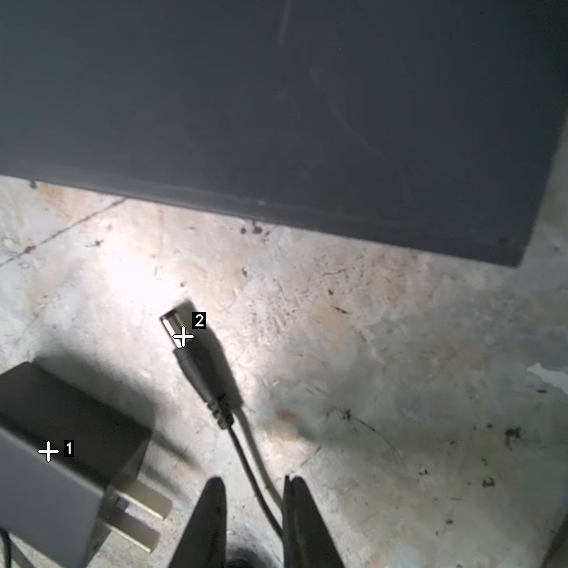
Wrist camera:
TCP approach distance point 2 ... 30 mm
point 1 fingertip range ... 55 mm
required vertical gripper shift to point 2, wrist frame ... 25 mm up
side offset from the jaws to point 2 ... 18 mm to the left
